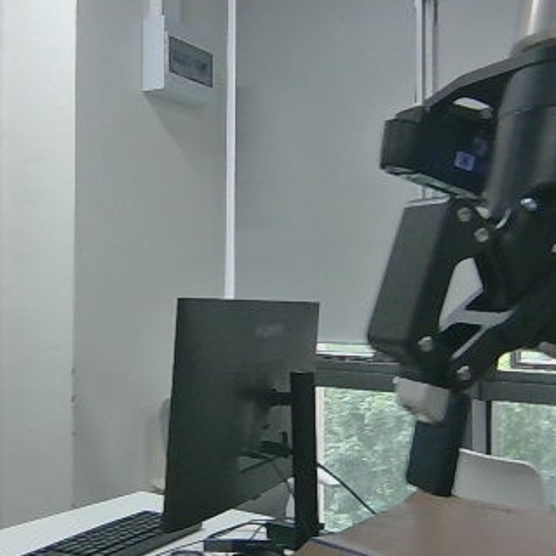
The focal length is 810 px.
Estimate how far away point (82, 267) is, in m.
2.50
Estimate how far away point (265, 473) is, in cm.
133.8
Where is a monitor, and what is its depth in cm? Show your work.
Position in the image: (243, 359)
Opposite edges: (241, 503), (249, 300)
Apparent span = √((249 - 241)² + (503 - 300)²) = 203 px
Actual span ≈ 31.8 cm
Distance from the camera = focal length · actual span / apparent span = 810 · 31.8 / 203 = 126.9 cm
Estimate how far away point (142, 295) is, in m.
2.73
